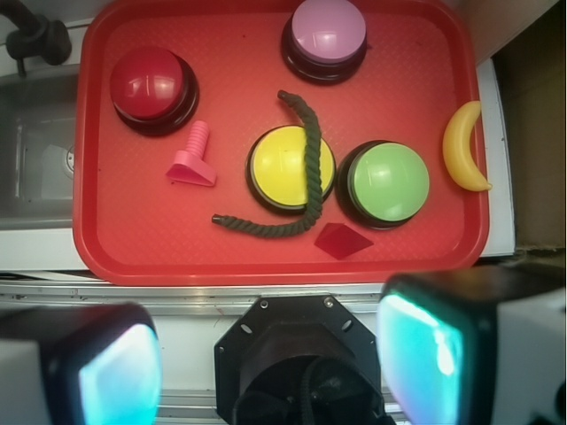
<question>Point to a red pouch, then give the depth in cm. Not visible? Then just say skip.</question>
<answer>skip</answer>
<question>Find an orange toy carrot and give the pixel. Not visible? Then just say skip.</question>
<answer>skip</answer>
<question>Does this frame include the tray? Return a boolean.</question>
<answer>true</answer>
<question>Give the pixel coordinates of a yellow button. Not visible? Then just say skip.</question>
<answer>(291, 165)</answer>
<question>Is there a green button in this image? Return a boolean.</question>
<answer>true</answer>
